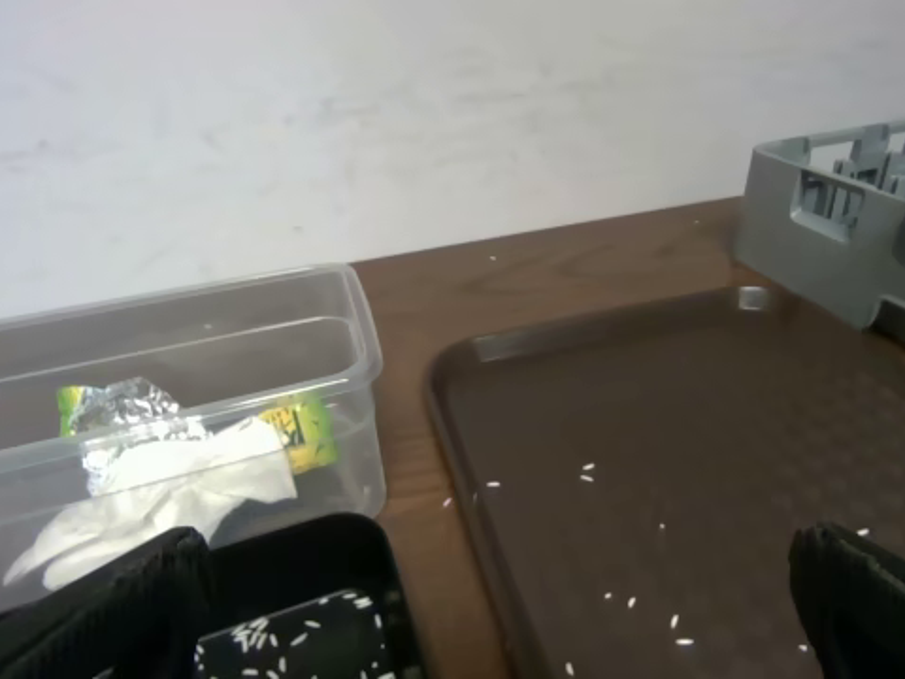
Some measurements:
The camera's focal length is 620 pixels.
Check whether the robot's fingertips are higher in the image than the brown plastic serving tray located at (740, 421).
no
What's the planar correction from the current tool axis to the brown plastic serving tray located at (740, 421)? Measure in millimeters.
right: 143 and down: 134
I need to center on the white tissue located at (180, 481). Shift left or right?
left
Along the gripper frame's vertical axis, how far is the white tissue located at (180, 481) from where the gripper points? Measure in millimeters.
down: 96
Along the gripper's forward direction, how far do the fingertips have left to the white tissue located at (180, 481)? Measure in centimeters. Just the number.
13.5
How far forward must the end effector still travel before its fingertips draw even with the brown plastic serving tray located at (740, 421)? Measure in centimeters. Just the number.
23.9
